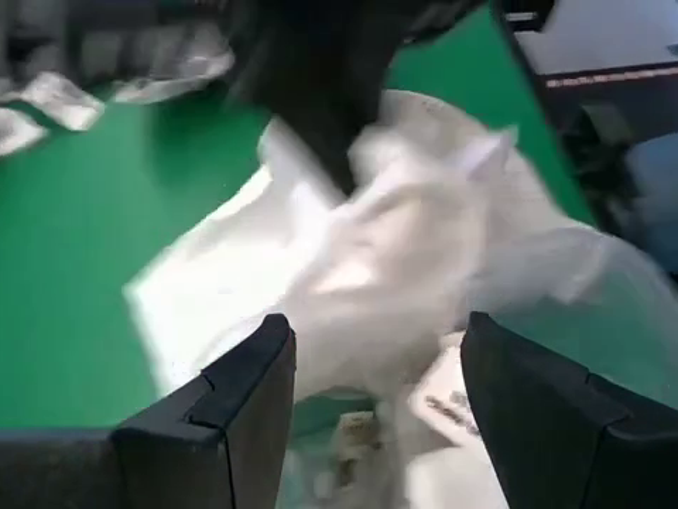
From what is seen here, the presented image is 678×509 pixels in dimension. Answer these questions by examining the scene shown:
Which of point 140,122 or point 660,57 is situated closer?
point 140,122

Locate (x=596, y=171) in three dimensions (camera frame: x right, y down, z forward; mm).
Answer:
(209, -67, 371)

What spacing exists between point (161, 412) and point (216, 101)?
40.3 cm

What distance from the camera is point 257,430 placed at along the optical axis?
0.071 meters

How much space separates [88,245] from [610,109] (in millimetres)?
421

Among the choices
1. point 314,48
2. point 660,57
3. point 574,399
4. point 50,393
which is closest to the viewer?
point 574,399

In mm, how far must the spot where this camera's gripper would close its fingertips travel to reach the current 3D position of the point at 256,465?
46

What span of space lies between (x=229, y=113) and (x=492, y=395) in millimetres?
382

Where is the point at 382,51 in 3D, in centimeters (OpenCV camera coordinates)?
(1.7, -7.8, 17.7)

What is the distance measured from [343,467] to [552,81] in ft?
5.607

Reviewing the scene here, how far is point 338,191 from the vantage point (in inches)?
7.49

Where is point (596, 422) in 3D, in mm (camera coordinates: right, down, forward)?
(34, 22, 59)

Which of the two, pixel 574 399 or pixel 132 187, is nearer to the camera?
pixel 574 399

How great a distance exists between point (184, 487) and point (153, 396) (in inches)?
11.01

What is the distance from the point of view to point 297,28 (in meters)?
0.164

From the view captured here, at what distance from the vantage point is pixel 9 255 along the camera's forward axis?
338 millimetres

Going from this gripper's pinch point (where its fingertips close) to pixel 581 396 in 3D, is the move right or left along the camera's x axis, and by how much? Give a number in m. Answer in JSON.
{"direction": "right", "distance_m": 0.026}

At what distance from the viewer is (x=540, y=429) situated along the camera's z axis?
0.235ft

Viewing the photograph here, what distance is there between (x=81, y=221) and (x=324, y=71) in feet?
0.884

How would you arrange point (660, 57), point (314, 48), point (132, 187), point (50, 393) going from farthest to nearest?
point (660, 57), point (132, 187), point (50, 393), point (314, 48)

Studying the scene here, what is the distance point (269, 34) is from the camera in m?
0.161

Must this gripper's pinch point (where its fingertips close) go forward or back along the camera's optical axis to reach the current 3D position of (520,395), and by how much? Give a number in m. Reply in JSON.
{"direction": "back", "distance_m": 0.032}

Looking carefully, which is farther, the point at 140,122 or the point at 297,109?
the point at 140,122

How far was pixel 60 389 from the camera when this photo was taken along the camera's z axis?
295 mm

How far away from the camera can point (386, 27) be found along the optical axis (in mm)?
174

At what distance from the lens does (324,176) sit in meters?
0.189

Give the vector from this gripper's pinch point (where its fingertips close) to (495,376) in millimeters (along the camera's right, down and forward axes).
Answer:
(20, 3, -23)
